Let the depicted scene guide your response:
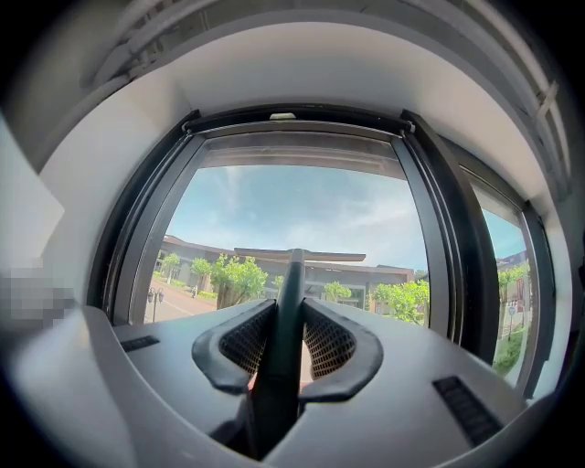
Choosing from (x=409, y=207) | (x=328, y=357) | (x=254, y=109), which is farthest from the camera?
(x=254, y=109)

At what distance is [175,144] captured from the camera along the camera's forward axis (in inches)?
14.35

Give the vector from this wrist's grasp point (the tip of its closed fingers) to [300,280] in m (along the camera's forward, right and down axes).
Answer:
(0.015, 0.016, -0.009)

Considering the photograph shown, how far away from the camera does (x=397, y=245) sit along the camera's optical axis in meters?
0.271

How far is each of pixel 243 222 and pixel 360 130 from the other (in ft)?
1.613

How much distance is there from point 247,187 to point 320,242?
0.828 ft

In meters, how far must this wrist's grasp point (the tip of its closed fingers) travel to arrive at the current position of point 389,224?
0.318

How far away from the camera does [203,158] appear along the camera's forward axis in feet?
1.489

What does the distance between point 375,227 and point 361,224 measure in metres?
0.035

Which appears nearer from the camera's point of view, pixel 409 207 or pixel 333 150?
pixel 409 207

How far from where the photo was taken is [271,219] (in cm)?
32.8

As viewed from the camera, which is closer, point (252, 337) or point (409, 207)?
point (252, 337)

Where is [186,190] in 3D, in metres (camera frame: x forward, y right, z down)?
(0.395, -0.351, -0.141)

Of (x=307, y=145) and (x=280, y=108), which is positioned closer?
(x=280, y=108)

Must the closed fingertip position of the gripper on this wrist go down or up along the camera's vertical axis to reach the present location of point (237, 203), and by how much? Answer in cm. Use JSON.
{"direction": "up", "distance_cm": 13.1}

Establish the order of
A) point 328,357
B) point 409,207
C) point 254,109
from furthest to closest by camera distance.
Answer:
point 254,109 > point 409,207 > point 328,357

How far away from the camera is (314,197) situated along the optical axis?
13.32 inches

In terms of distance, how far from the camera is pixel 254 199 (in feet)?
1.163

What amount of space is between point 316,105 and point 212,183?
40.5 centimetres

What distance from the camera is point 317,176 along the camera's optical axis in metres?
0.364

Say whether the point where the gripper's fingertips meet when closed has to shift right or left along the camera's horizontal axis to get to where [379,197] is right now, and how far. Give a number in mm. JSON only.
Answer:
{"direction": "right", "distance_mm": 244}

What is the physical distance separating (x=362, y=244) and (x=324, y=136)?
1.326 feet

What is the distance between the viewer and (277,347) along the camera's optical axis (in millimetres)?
71

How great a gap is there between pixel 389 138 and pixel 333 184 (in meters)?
0.327

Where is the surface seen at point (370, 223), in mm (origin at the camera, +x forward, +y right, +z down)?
(298, 190, -20)

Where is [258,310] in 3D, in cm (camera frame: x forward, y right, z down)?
(8.1, -2.1, 5.1)

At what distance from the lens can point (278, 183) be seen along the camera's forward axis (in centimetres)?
36.7
